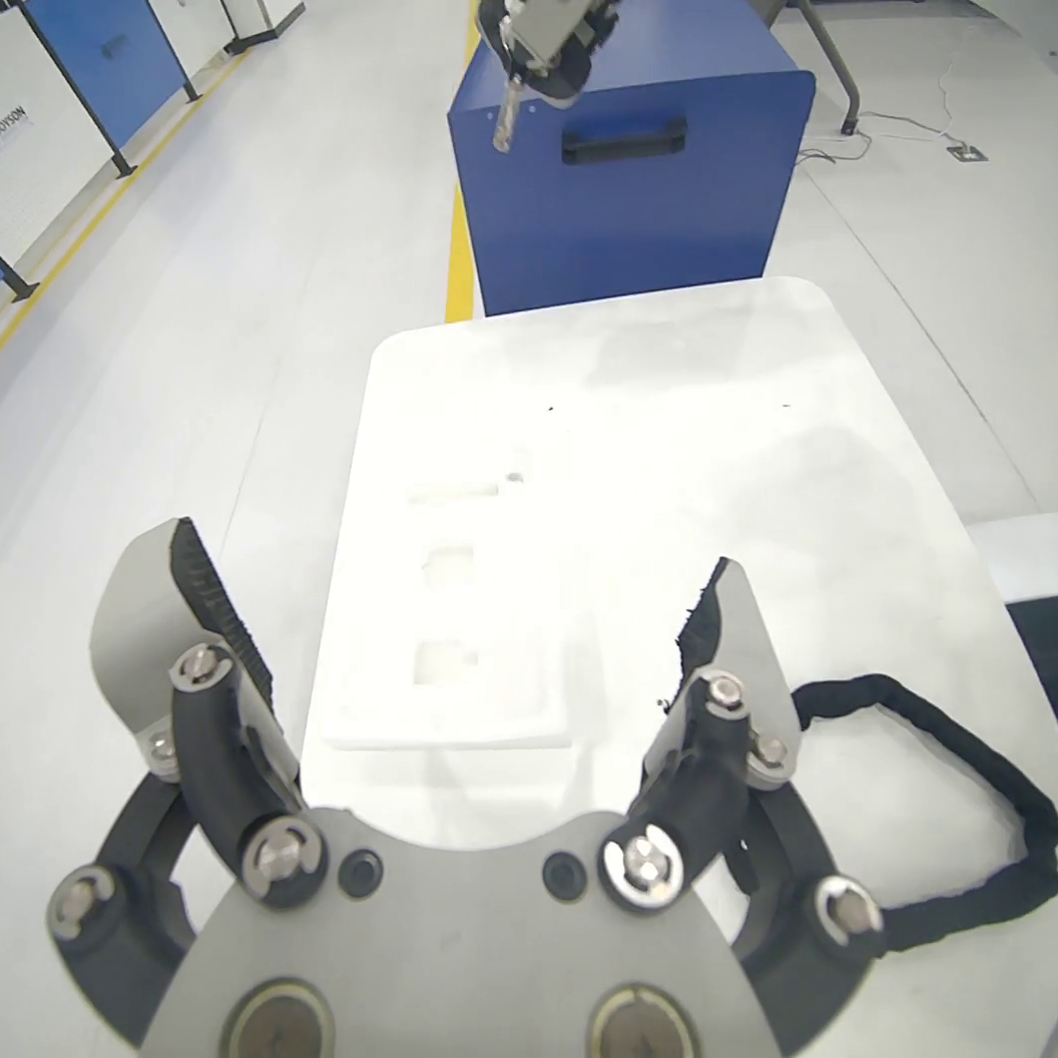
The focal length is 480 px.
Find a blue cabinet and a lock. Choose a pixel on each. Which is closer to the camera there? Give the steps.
Blue cabinet: at (624, 192), depth ~ 58.7 cm
Lock: at (966, 773), depth ~ 31.1 cm
Compare the depths: 31.1 < 58.7
Closer to the camera: lock
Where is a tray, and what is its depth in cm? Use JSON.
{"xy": [444, 726], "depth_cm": 37.2}
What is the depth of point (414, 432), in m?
0.59
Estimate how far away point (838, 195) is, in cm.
165.5
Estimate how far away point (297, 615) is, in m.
1.20
